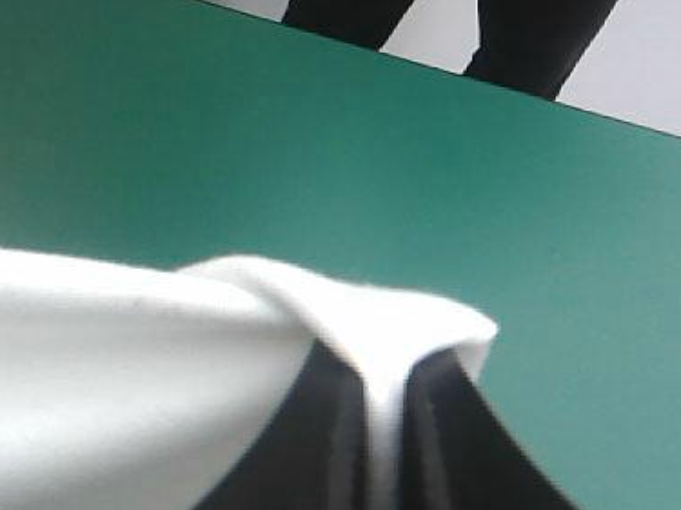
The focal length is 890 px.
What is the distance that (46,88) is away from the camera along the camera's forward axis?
0.668 meters

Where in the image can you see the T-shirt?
(13, 418)

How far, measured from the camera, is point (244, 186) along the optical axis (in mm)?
632

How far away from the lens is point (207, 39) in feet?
2.323

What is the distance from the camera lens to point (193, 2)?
73.1cm

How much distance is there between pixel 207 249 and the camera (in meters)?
0.600

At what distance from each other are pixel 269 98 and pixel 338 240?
0.455 feet

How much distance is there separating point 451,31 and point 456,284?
127.8 cm

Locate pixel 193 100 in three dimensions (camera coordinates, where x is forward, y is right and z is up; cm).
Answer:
(67.2, -11.1, 11.6)

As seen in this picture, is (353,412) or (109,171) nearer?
(353,412)

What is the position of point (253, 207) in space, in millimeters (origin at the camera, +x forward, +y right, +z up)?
(622, -60, 33)

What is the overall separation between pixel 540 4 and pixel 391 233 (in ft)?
1.675

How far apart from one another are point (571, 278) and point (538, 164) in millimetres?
98

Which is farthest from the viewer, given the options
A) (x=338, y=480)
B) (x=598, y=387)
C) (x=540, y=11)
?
(x=540, y=11)

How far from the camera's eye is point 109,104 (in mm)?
664

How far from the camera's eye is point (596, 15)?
1.024 metres

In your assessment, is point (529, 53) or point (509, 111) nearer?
point (509, 111)

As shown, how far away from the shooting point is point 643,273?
61.4 cm
